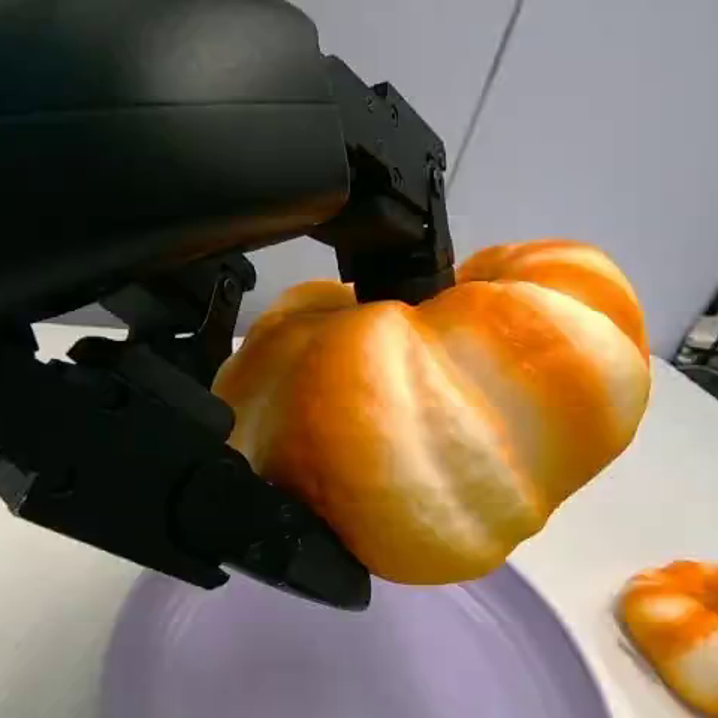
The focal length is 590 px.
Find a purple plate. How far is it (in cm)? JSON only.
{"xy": [480, 649], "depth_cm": 28.1}
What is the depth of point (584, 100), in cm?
50.5
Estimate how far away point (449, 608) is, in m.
0.30
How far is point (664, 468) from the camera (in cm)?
50.4
